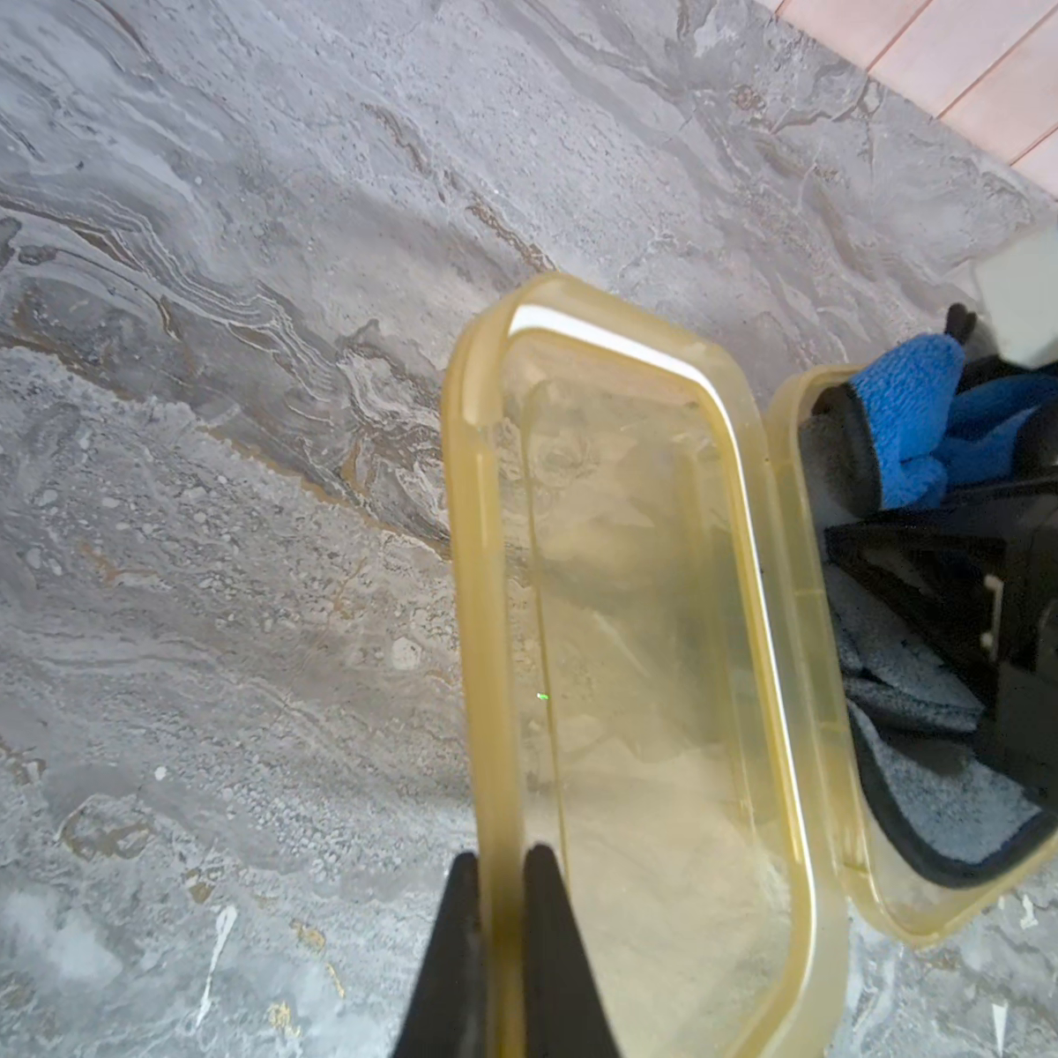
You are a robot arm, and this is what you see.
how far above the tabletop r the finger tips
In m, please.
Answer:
0.107 m
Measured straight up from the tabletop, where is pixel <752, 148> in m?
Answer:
0.000 m
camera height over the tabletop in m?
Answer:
0.205 m
